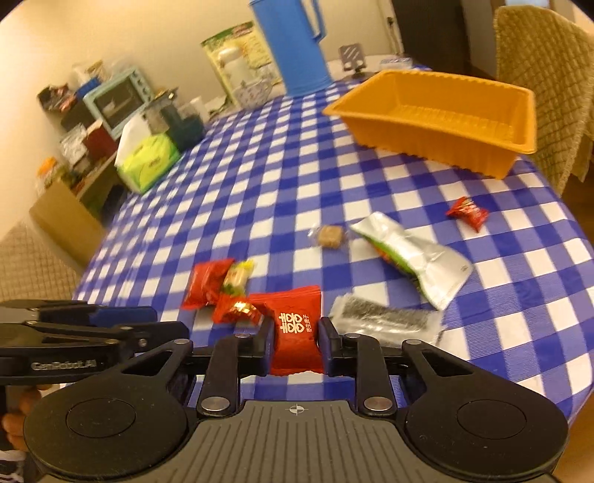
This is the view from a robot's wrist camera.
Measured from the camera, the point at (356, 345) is 96 mm away.
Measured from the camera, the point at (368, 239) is 239 mm away.
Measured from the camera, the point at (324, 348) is 109 mm away.
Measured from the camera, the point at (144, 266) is 376 mm away.
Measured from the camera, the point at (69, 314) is 155 mm away.
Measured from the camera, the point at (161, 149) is 565 mm away.
